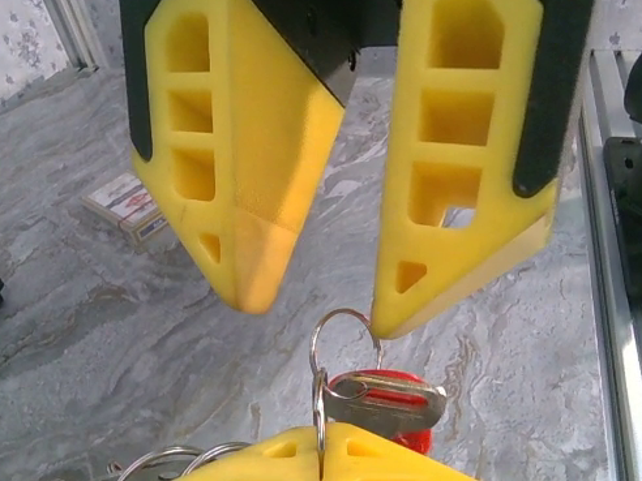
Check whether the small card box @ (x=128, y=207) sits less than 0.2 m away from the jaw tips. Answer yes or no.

No

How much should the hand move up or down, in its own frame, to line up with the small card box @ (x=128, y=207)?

0.079 m down

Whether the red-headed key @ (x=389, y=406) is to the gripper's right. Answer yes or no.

Yes

